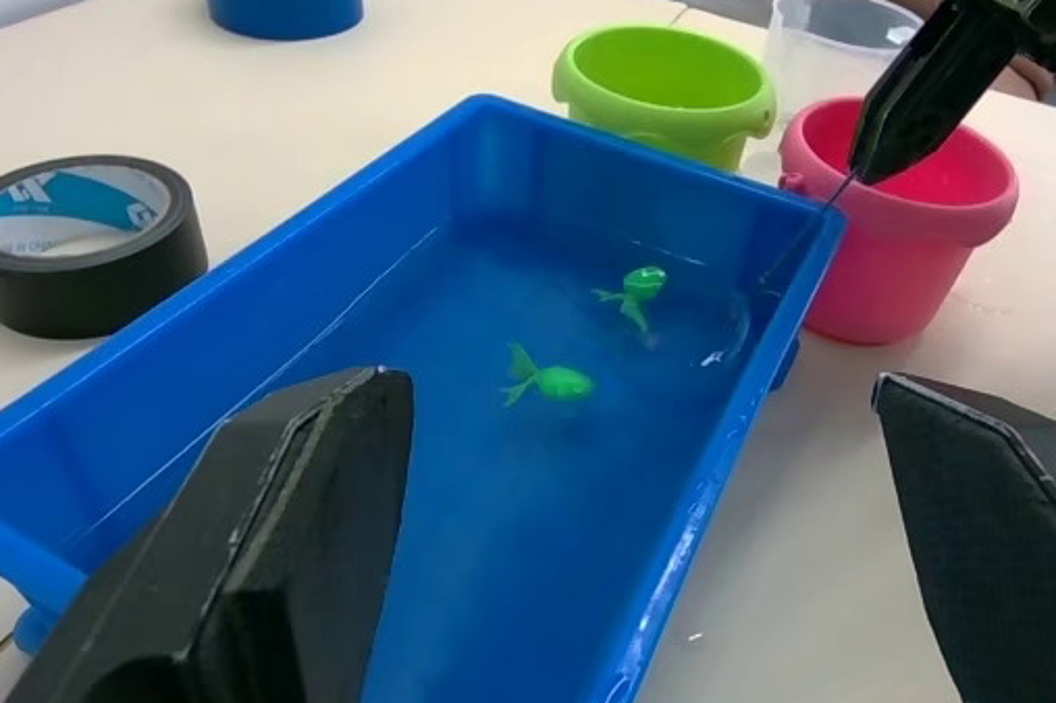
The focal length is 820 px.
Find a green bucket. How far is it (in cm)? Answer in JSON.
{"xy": [668, 71], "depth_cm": 45.8}
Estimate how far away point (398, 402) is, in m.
0.094
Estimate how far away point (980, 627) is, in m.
0.074
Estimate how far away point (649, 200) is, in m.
0.362
